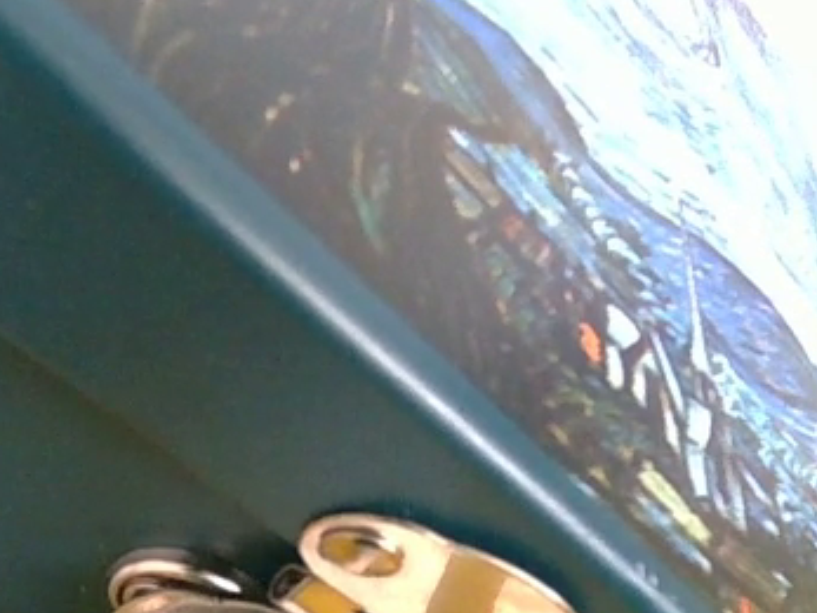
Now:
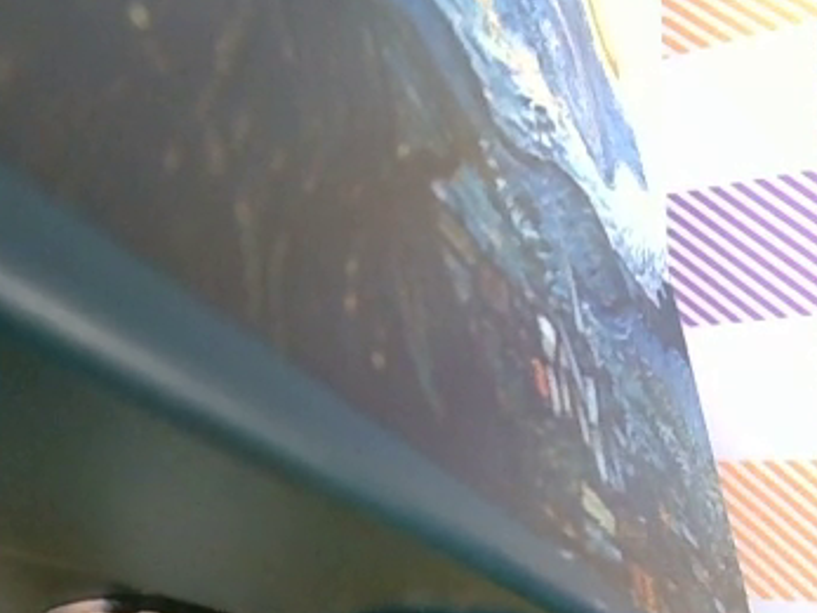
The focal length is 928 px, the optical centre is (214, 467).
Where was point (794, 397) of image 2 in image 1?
out of view
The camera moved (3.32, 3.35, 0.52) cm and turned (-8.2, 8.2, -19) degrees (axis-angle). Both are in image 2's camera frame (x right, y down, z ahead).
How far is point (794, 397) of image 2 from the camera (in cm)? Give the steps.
In image 1: out of view, so can't triangulate
Estimated depth: about 57.0 cm
